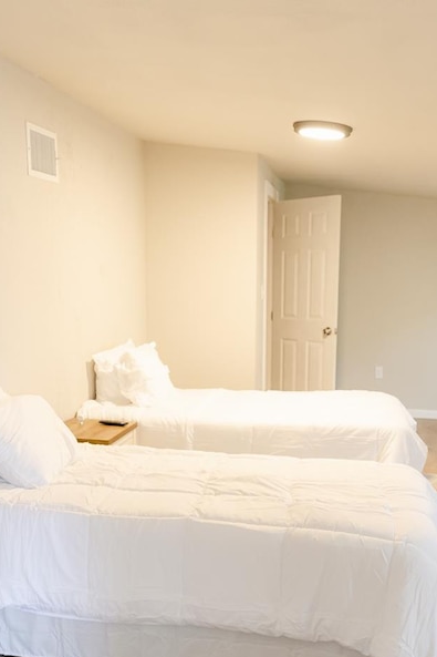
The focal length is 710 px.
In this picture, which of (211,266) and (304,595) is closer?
(304,595)

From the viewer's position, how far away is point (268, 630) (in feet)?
7.21

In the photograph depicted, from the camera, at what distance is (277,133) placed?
4.41 metres

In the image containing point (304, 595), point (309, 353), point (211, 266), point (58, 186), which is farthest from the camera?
point (309, 353)

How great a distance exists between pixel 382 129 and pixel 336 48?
4.47 ft

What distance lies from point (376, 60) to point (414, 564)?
1.80 m

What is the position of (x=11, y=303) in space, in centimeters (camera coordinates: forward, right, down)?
(333, -96, -11)

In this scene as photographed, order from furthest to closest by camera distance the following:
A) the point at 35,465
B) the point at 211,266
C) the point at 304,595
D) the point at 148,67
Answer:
the point at 211,266 → the point at 148,67 → the point at 35,465 → the point at 304,595

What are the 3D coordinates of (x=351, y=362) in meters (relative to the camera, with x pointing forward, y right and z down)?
(6.98, 1.31, 0.35)

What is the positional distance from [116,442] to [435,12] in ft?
7.82

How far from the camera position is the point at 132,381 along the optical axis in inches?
165

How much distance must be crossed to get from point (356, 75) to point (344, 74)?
48 mm

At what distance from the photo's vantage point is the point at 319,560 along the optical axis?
7.21 ft

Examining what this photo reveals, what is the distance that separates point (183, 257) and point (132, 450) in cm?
239

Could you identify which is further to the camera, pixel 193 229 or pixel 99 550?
pixel 193 229

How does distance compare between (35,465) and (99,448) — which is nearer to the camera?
(35,465)

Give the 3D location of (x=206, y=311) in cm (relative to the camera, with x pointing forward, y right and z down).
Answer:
(531, -9, -11)

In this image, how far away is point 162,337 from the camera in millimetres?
5395

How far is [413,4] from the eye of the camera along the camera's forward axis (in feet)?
7.07

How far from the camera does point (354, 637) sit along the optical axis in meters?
2.13

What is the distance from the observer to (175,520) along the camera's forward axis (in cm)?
233

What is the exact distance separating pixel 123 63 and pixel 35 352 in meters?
1.41

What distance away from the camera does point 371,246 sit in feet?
22.5
